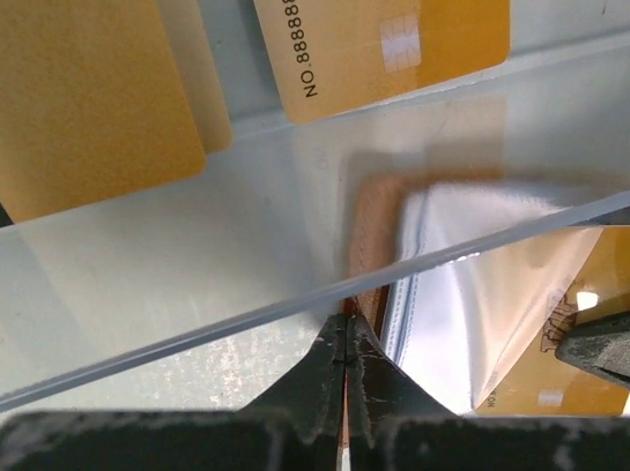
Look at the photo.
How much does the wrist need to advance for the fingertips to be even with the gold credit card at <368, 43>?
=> 1.9cm
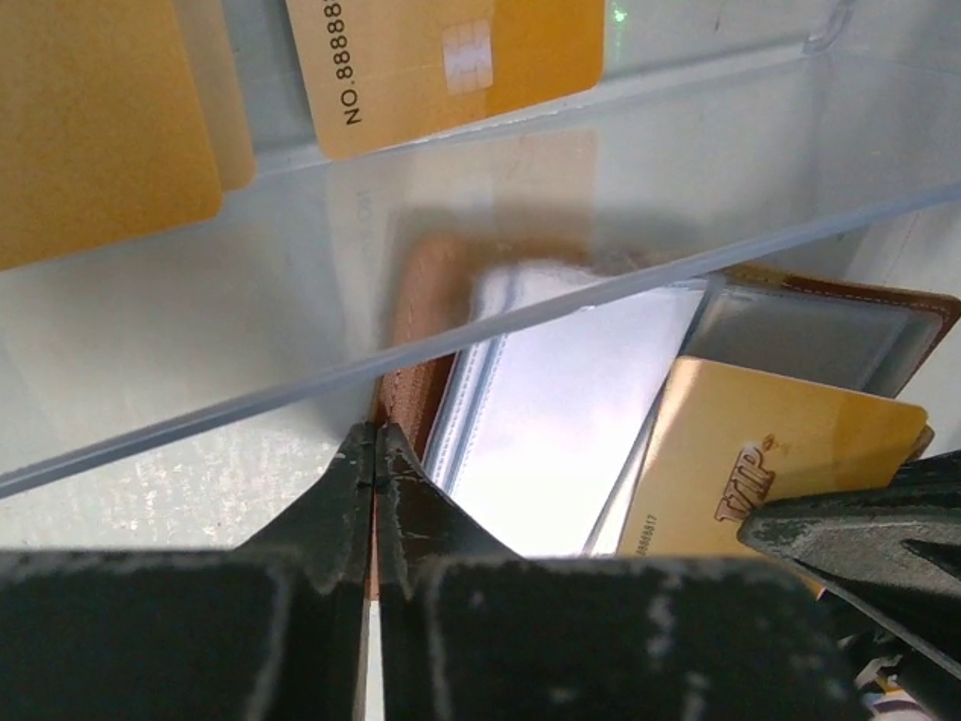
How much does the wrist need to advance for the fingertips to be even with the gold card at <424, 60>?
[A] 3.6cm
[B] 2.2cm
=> [B]
